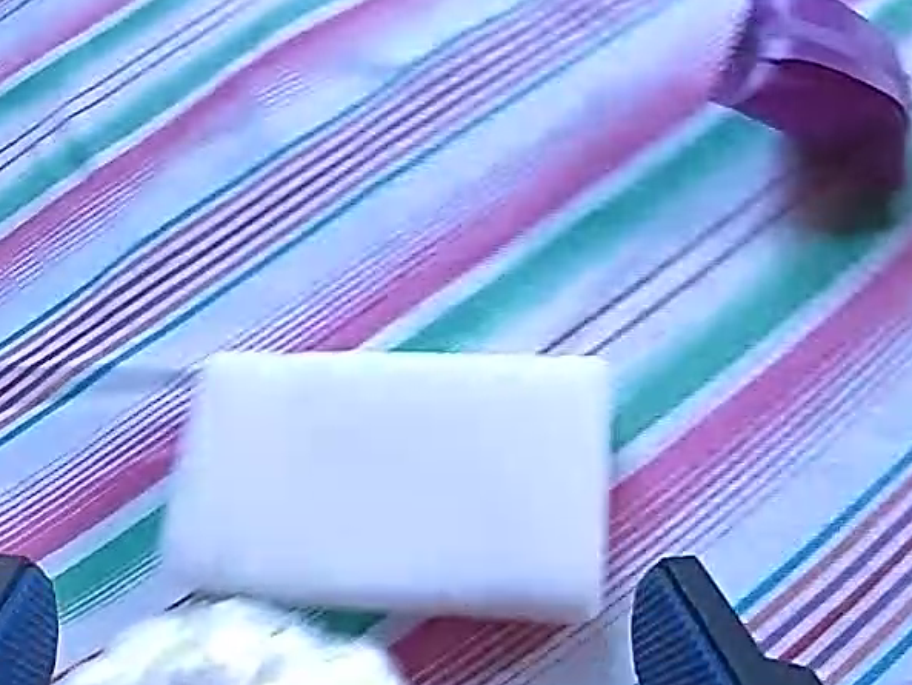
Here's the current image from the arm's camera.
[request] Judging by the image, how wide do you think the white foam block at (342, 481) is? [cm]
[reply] around 5.6cm
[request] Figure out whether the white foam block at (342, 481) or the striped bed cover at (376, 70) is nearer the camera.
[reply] the white foam block
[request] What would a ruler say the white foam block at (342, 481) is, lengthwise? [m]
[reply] around 0.096m
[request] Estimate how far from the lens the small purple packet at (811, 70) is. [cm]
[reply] around 21.0cm
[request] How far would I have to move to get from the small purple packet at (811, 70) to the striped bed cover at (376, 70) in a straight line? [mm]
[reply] around 132mm
